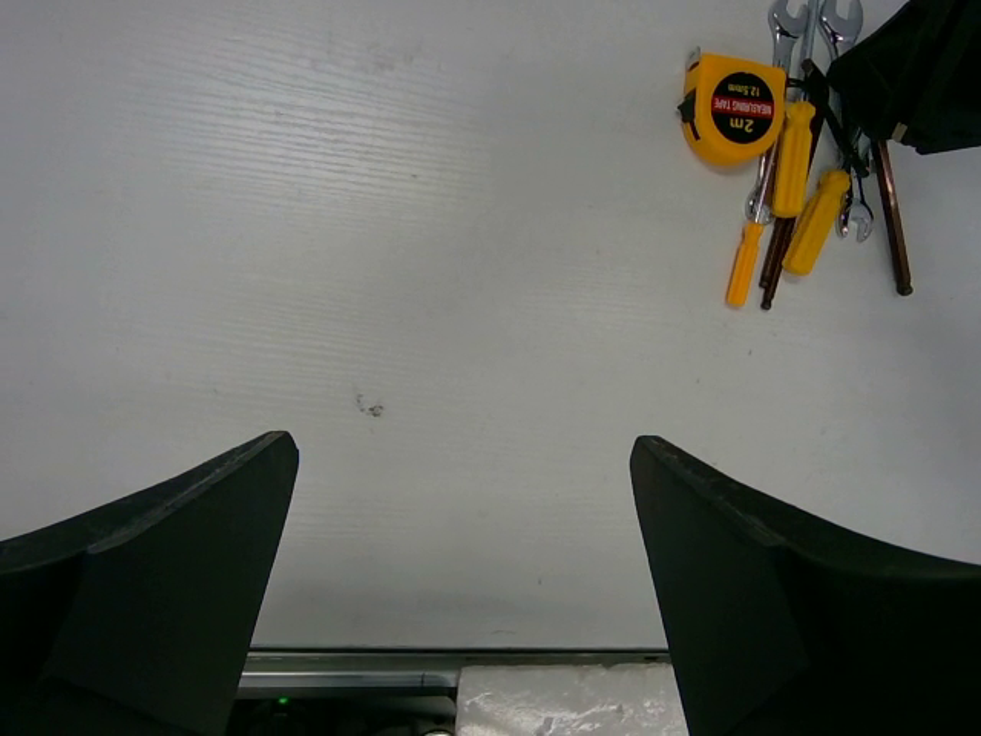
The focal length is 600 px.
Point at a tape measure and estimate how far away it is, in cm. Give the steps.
Pixel: (730, 108)
Opposite edges: (719, 165), (742, 60)
Size in the image = √((742 - 719)² + (165 - 60)²) = 107 px
Physical size ≈ 5.7 cm
Distance = focal length · physical size / size in the image = 600 · 5.7 / 107 = 32.0 cm
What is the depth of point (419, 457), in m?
0.338
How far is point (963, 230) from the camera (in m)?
0.394
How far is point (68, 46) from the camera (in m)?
0.289
